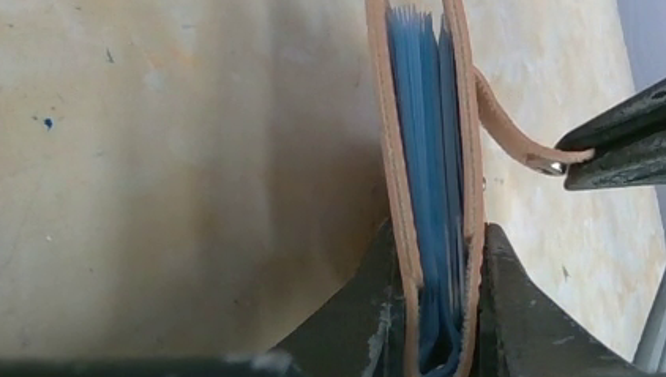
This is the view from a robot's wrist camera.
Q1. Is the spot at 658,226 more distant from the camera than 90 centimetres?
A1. No.

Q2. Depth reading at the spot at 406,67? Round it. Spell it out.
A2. Twelve centimetres.

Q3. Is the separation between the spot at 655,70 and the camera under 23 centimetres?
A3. No.

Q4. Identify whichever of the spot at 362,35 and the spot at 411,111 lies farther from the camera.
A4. The spot at 362,35.

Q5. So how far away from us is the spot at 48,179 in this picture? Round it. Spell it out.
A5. Eleven centimetres.

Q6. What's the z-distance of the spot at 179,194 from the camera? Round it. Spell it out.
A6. Thirteen centimetres.

